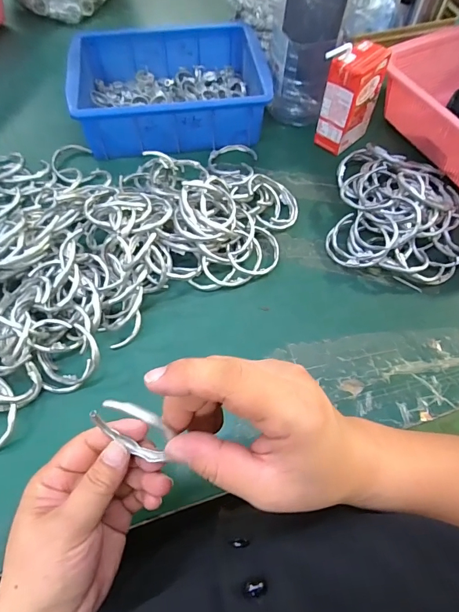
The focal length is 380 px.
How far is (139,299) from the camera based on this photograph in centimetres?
34.5

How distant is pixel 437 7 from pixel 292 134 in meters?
0.296

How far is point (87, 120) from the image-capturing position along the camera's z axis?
449 millimetres

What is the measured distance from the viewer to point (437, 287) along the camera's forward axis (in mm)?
407

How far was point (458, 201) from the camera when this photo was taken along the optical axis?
43.3 cm

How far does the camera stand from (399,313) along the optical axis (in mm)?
394

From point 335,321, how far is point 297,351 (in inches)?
2.04

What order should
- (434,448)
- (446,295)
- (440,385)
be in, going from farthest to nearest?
1. (446,295)
2. (440,385)
3. (434,448)

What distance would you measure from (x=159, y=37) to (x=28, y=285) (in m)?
0.390

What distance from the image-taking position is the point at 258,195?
44.6cm

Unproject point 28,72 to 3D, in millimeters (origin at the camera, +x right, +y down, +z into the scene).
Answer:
(-325, -379, 614)

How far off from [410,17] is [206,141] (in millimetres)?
385

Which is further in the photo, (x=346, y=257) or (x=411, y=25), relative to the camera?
(x=411, y=25)

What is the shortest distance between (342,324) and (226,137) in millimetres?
281

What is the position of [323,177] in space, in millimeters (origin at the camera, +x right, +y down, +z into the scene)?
(120, -163, 482)

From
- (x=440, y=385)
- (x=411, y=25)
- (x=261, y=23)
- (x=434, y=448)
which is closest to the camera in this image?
(x=434, y=448)

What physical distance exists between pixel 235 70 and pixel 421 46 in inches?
9.97

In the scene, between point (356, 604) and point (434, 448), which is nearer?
point (356, 604)

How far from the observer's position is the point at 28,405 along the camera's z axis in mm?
337

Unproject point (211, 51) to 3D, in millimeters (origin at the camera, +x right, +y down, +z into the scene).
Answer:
(-26, -364, 543)

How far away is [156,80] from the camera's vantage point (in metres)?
0.557

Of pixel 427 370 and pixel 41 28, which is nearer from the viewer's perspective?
pixel 427 370

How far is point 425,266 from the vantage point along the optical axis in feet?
1.296
